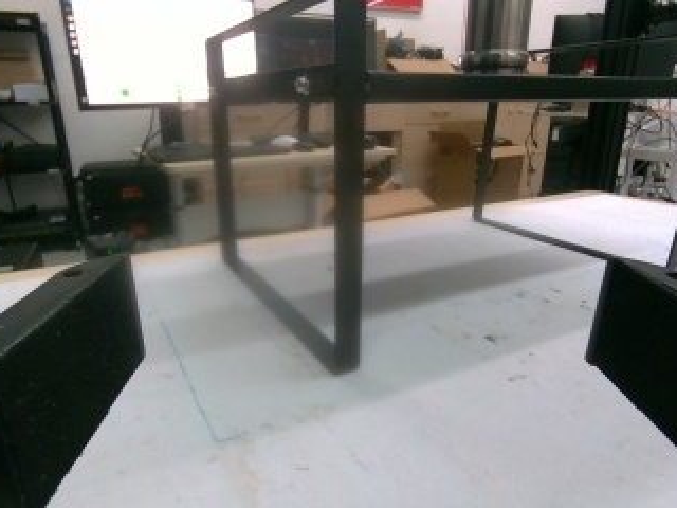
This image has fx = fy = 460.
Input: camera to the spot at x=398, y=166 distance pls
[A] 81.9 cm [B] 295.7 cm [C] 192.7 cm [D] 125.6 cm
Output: [B] 295.7 cm
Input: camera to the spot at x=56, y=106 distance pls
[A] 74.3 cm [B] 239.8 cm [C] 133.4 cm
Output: [B] 239.8 cm
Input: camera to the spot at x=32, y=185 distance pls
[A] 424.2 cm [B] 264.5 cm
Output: [B] 264.5 cm
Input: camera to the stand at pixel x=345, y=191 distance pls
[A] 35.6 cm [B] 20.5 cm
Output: [B] 20.5 cm
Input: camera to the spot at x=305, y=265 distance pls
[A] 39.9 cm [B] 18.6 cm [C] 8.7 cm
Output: [A] 39.9 cm
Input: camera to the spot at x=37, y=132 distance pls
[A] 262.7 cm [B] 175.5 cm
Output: [A] 262.7 cm
